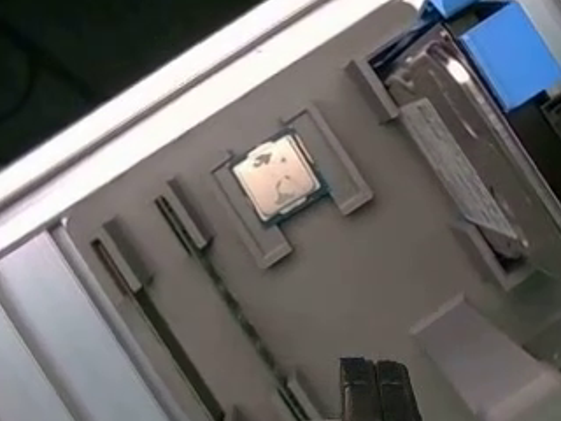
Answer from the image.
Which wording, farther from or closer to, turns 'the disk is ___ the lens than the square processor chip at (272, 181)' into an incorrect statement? farther from
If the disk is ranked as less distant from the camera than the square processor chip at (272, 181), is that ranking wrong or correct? correct
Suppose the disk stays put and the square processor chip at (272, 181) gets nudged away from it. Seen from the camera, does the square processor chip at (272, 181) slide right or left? left
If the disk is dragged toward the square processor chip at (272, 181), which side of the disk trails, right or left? right
